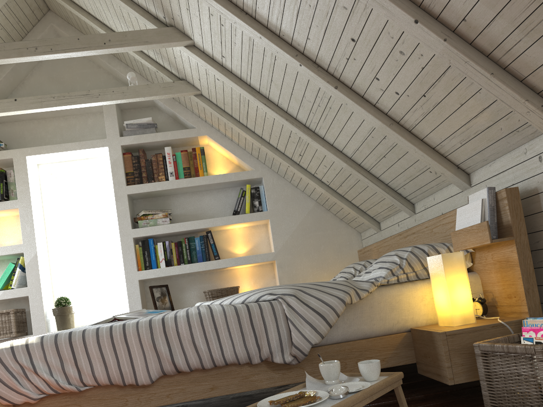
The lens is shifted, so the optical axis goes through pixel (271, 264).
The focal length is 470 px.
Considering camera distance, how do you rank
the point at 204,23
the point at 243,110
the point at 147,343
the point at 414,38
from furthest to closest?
the point at 243,110, the point at 204,23, the point at 147,343, the point at 414,38

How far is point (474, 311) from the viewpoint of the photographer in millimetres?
1713

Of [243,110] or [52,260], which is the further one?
[52,260]

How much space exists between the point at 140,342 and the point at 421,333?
0.99m

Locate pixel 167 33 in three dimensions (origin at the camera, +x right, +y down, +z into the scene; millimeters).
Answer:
(-553, -1223, 2473)

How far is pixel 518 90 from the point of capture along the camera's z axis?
136 cm

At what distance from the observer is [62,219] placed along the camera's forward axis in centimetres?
376

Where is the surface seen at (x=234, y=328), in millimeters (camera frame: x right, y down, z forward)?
(-132, 226, 1643)

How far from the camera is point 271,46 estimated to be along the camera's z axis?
1.97 m

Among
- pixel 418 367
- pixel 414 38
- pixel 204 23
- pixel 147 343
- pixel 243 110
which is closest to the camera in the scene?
pixel 414 38

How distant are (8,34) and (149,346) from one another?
3.04 meters

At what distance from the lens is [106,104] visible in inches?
120

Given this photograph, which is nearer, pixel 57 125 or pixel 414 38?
pixel 414 38

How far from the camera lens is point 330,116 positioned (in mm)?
2280

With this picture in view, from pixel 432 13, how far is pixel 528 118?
429 millimetres

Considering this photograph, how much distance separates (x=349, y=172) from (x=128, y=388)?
1651 millimetres

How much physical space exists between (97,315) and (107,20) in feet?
6.97

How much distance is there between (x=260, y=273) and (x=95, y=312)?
1.35 metres

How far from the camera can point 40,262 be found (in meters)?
3.45

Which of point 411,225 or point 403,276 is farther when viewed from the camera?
point 411,225

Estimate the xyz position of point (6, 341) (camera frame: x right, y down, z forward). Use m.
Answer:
(-1.91, 0.55, 3.36)

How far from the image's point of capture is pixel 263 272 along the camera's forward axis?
12.3ft

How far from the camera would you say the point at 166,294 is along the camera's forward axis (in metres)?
3.52
